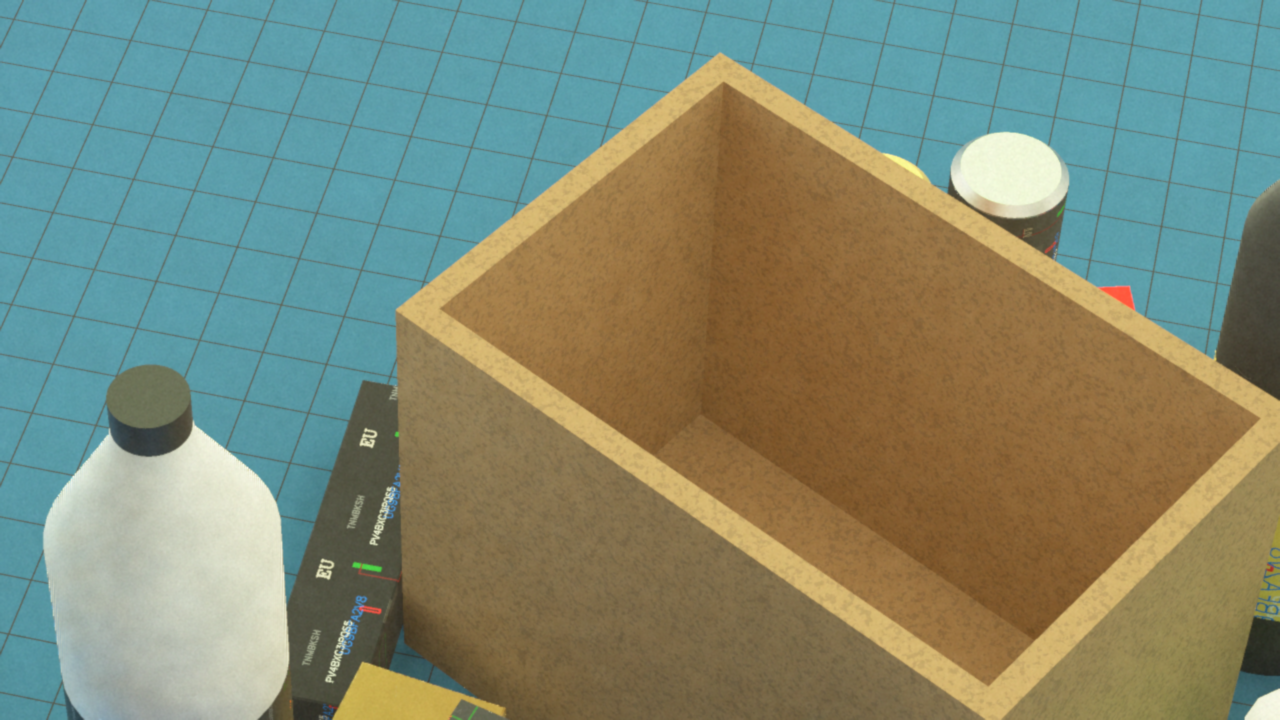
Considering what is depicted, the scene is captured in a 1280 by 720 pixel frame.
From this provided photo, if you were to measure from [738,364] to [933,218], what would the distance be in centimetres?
18.8

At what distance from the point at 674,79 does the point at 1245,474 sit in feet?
1.737

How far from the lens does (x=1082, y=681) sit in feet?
4.646

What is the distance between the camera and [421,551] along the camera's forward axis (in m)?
1.587

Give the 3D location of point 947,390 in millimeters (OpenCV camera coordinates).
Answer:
(131, 13, 1593)

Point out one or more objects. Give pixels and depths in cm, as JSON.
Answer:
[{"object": "box", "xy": [350, 563], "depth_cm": 162.6}]

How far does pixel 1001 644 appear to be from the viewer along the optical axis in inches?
65.16

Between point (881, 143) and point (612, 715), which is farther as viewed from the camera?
point (881, 143)

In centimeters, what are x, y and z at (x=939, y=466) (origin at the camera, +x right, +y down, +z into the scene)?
(13.1, 4.6, 163.0)

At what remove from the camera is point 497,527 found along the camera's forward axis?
60.21 inches

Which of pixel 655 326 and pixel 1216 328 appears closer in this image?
pixel 655 326

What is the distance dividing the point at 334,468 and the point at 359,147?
24.2 cm

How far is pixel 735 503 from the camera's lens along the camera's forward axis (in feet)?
5.588

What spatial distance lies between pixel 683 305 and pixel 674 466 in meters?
0.092

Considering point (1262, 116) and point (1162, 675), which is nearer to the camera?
point (1162, 675)

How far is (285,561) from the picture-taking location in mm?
1677

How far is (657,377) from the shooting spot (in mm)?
1679

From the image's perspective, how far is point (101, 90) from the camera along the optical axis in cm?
186.9
